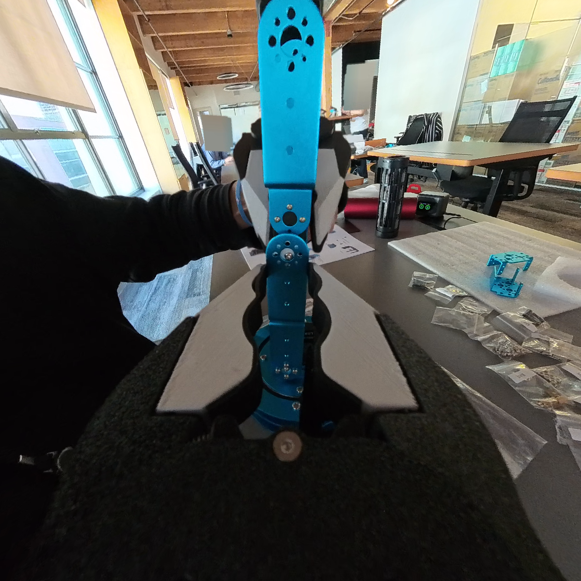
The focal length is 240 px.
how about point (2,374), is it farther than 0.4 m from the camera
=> no
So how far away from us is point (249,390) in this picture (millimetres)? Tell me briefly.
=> The z-distance from the camera to point (249,390) is 71 mm.
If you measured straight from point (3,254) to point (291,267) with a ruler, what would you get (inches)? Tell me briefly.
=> Taking depth into account, point (3,254) and point (291,267) are 11.1 in apart.
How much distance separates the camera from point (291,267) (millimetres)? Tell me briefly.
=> The distance from the camera to point (291,267) is 144 mm.
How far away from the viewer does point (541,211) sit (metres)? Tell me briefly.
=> In camera coordinates, point (541,211) has a depth of 2.659 m.
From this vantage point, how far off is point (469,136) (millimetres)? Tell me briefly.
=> The camera is separated from point (469,136) by 4245 mm.
